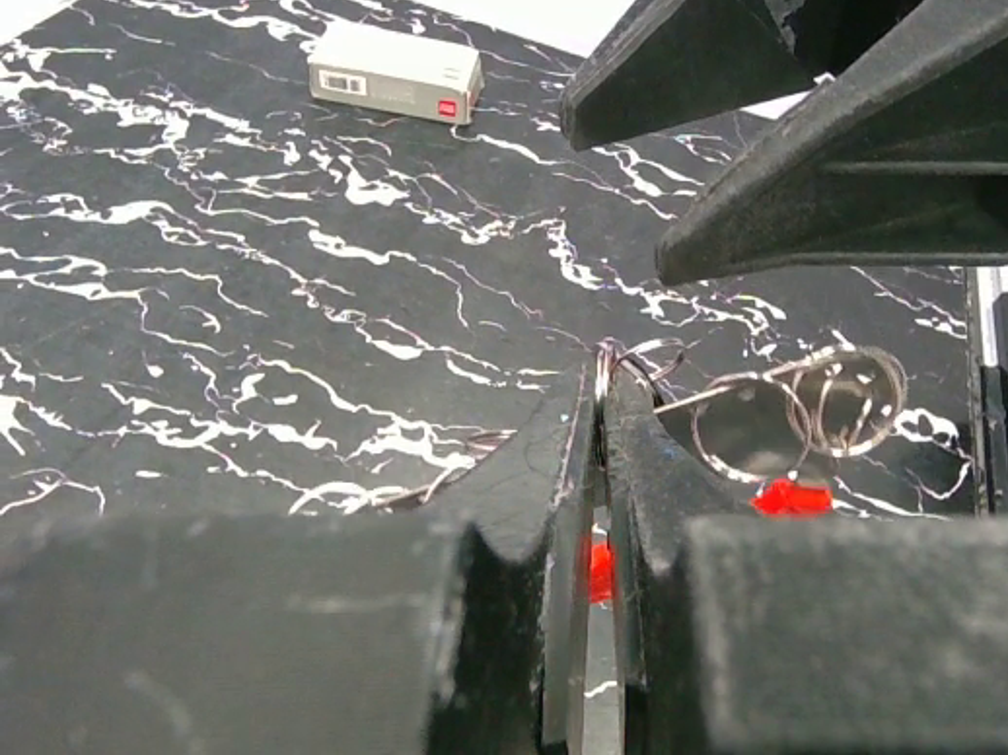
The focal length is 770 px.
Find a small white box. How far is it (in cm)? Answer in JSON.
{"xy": [364, 65], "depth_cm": 53.5}
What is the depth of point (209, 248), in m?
0.445
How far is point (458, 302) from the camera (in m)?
0.455
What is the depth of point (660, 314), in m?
0.480
